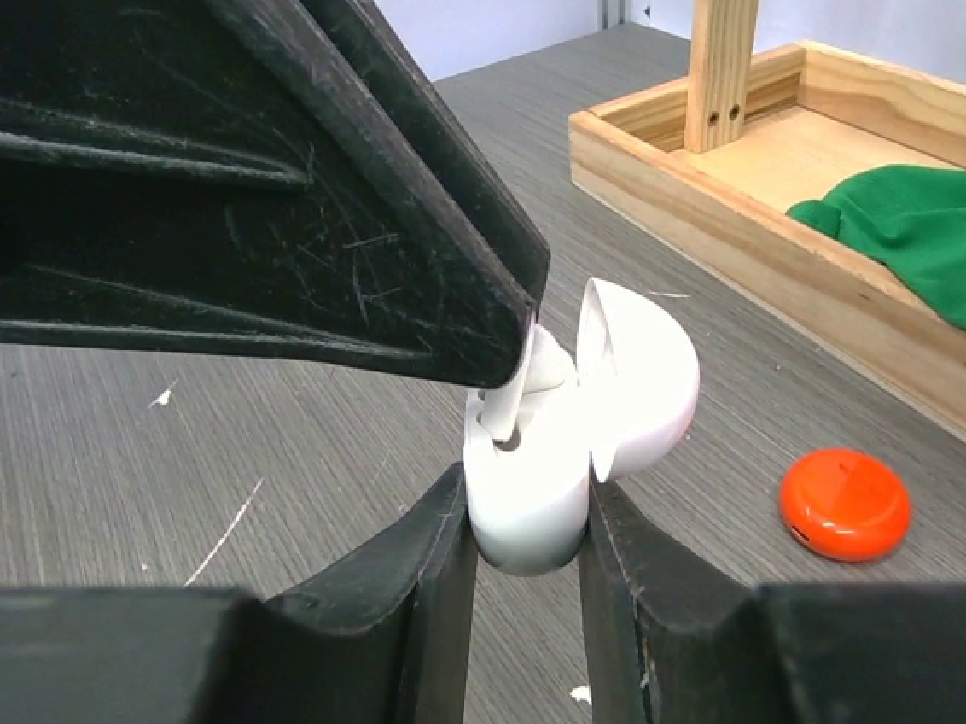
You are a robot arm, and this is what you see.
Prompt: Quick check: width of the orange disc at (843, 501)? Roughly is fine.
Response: roughly 5 centimeters

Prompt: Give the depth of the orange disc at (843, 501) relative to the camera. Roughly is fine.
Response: Close to 26 centimeters.

